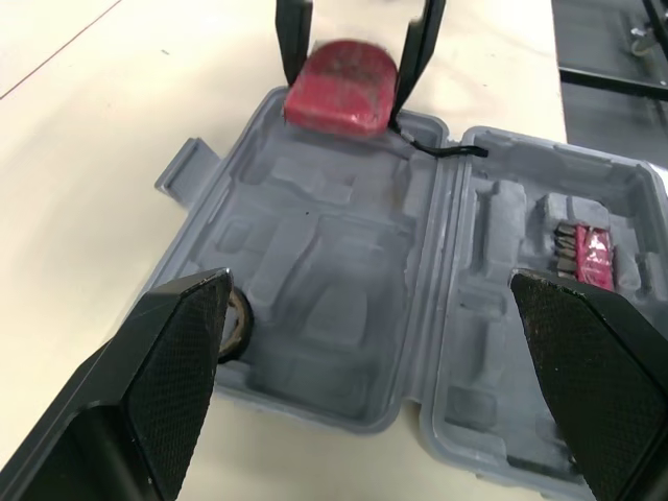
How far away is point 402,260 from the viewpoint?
21.2 centimetres

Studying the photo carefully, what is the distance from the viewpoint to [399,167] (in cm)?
25.0

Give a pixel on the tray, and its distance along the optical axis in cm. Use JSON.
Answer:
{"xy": [312, 304], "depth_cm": 19.5}

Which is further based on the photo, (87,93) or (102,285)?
(87,93)

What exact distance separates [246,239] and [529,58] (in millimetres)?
300

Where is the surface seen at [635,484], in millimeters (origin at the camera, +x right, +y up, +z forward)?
(46, -36, 62)

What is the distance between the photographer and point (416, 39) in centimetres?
21.4

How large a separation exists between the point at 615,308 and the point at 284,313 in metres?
0.142

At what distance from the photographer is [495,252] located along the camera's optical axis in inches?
8.24

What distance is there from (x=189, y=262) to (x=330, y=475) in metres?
0.116

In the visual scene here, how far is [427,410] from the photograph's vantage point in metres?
0.157

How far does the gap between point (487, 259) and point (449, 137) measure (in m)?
0.109

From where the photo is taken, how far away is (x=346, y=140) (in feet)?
0.870

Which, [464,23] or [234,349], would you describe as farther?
[464,23]

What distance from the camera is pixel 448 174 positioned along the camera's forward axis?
0.235m

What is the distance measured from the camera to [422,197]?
0.755 feet

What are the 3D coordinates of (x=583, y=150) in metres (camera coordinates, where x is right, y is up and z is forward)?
(0.153, 0.060, 0.248)

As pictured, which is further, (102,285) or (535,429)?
(102,285)
